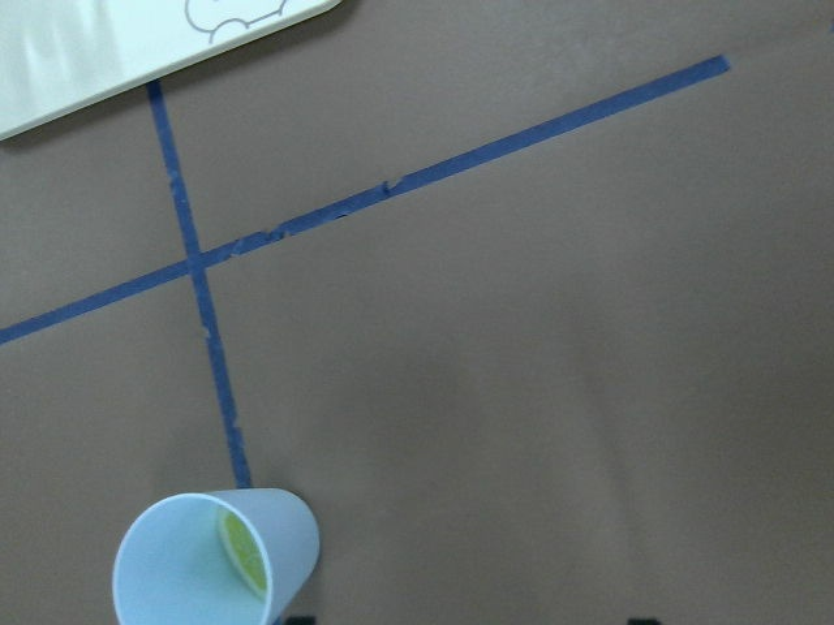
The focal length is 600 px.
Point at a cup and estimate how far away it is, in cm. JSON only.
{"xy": [177, 576], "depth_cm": 30.3}
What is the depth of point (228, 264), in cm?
36.8
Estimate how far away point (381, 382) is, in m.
0.339
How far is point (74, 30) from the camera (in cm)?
41.6
